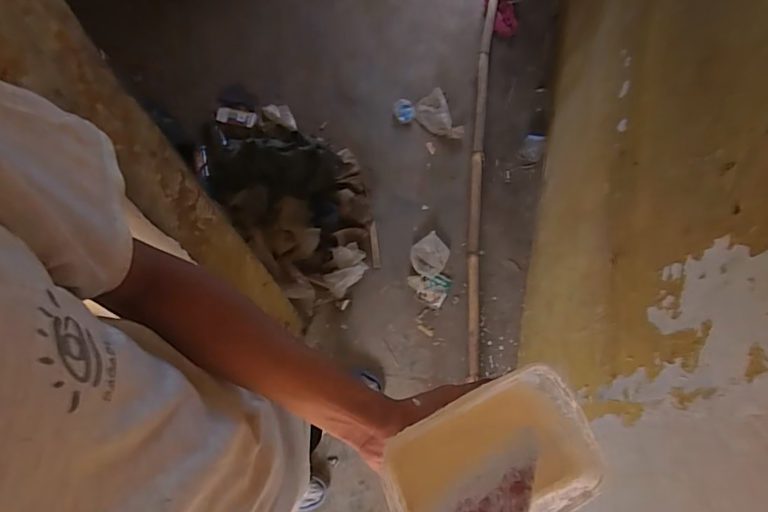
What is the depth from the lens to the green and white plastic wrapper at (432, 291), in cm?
160.6
